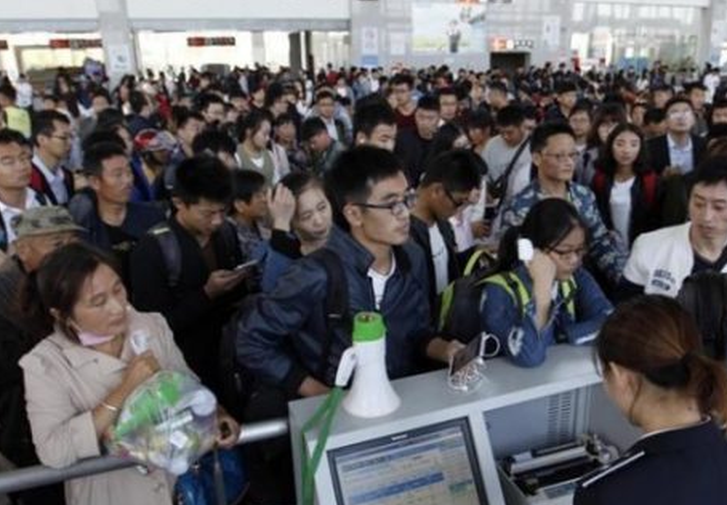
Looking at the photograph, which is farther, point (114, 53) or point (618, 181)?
point (114, 53)

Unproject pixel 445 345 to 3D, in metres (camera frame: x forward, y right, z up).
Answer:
(2.03, 0.27, -0.30)

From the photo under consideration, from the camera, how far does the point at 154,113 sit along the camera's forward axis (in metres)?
8.39

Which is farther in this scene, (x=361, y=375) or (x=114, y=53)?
(x=114, y=53)

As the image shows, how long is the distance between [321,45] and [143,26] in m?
6.28

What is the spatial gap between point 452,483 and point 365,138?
356cm

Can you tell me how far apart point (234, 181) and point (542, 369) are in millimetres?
2051

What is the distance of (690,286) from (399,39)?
59.4 ft

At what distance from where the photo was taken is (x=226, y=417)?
5.36 feet

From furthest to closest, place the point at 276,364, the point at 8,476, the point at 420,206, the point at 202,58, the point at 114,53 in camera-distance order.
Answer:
the point at 202,58
the point at 114,53
the point at 420,206
the point at 276,364
the point at 8,476

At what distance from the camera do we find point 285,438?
181 cm

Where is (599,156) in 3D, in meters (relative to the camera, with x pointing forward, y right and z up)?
(4.46, 1.66, 0.67)

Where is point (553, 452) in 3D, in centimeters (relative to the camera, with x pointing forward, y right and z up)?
(175, 54, -57)

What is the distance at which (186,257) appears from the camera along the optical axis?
2788 mm

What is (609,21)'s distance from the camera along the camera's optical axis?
21455mm

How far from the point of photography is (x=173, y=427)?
1.46 m

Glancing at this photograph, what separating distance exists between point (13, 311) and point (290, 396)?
3.44ft

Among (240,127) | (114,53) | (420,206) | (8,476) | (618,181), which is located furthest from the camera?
(114,53)

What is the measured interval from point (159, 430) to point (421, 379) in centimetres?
70

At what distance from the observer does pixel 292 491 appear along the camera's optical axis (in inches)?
76.4

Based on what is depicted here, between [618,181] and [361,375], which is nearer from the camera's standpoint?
[361,375]

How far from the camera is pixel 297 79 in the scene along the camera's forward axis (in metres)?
15.6

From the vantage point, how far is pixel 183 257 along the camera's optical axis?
278 cm
